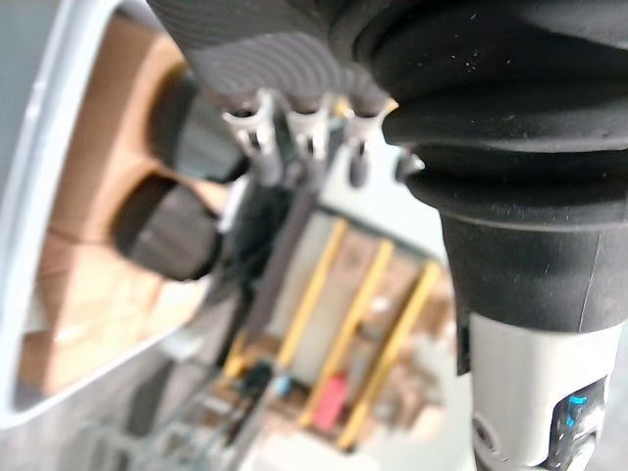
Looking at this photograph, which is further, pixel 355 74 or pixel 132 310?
pixel 132 310

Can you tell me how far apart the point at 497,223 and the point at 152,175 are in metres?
0.43

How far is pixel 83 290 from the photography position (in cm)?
37.6

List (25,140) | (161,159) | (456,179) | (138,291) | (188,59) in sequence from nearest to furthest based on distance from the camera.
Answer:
(456,179) < (188,59) < (25,140) < (161,159) < (138,291)

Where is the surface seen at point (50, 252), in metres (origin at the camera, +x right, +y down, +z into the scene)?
(-0.309, 0.009, 0.340)

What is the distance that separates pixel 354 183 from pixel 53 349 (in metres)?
0.44

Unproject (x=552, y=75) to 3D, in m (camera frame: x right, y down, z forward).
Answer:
(0.035, -0.026, 0.045)

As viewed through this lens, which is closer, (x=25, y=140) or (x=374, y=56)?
(x=374, y=56)

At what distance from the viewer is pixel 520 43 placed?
0.04 meters

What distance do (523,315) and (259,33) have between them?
0.09 metres

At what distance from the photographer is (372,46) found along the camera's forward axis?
0.204 feet

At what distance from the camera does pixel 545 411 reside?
6.8cm

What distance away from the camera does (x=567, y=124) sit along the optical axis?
4.3 cm

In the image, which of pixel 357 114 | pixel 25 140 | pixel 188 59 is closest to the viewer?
pixel 188 59

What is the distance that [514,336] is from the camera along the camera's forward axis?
65 mm

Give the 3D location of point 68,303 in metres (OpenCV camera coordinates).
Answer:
(-0.306, 0.071, 0.360)

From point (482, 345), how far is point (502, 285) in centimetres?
1.9

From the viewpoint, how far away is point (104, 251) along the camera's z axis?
1.231 ft

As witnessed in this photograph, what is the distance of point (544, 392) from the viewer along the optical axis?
2.58 inches

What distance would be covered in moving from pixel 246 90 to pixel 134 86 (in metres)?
0.30

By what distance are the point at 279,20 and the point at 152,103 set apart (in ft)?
1.11

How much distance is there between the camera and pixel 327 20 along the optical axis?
0.215ft

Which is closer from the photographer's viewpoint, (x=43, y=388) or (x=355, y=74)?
(x=355, y=74)
